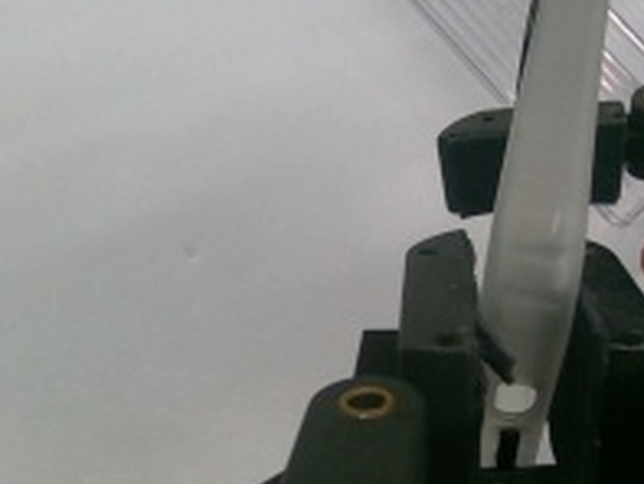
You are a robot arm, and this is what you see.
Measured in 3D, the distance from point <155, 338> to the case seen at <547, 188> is 18 centimetres.
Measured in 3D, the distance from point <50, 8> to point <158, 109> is 6 centimetres.
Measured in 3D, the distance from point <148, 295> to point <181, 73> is 10 centimetres.
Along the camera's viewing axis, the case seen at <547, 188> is 8 centimetres out.
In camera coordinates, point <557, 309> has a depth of 8 centimetres.
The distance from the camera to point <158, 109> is 28 centimetres.
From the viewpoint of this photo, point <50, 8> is 30 centimetres away.
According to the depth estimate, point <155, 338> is 24 centimetres from the camera.
